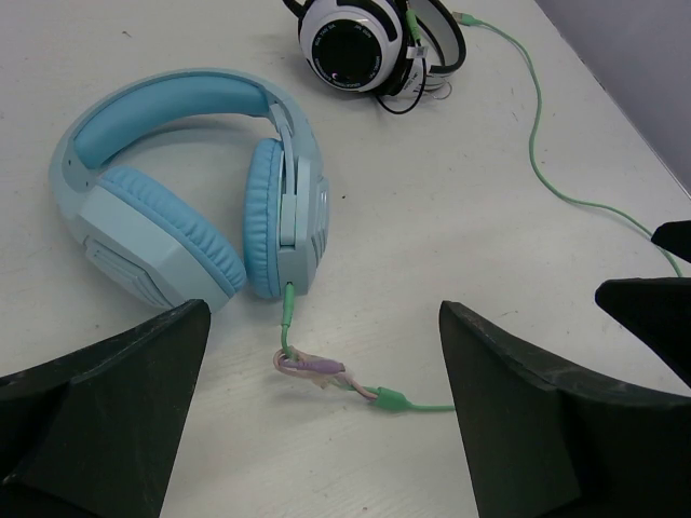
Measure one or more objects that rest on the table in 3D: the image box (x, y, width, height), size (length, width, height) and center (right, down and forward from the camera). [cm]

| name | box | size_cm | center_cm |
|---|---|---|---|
| light blue headphones | [50, 69, 279, 242] | [20.0, 17.0, 10.1] | [-10.9, -5.6, 29.8] |

